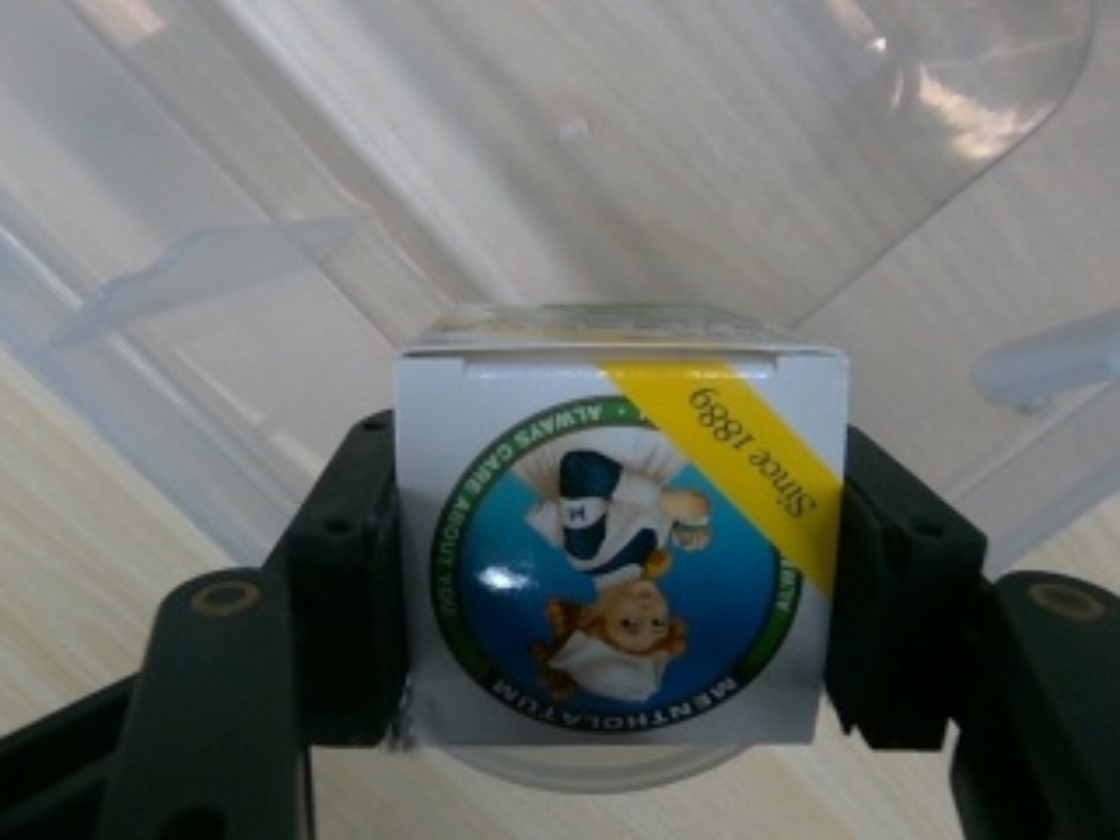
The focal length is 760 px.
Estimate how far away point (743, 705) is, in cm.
7.8
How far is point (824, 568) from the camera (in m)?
0.076
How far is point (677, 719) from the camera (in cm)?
7.8
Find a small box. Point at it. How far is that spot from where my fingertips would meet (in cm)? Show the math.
Where the fingertips would meet: at (594, 463), depth ≈ 11.2 cm
Small box: at (621, 432), depth ≈ 7.2 cm
Forward = object depth - fingertip depth = 7.2 - 11.2 = -4.0 cm
Right of the fingertips ≈ -0.1 cm
Down from the fingertips ≈ -0.5 cm
Total distance = √(forward² + right² + down²) = √((-4.0)² + (-0.1)² + (-0.5)²) = 4.0 cm
